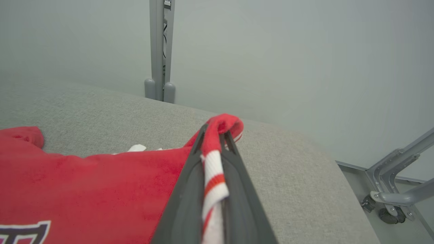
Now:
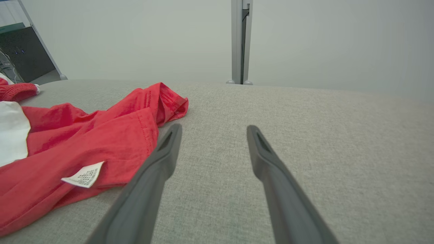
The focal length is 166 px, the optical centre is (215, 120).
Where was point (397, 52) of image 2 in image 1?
[295, 84]
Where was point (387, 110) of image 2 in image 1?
[254, 162]
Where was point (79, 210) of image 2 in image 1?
out of view
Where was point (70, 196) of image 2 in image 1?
out of view
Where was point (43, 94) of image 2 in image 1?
out of view
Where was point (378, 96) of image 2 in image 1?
[256, 140]
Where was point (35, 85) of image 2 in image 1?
out of view
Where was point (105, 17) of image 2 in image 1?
out of view
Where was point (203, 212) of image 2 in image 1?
out of view
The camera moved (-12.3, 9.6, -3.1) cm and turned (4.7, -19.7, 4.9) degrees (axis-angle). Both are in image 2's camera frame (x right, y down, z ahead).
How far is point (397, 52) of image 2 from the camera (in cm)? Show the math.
Same point in image 1: (295, 84)
Lens distortion: too large to triangulate
Estimated depth ~ 46.1 cm
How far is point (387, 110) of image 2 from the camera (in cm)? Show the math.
Same point in image 1: (254, 162)
Lens distortion: too large to triangulate
Estimated depth ~ 25.6 cm
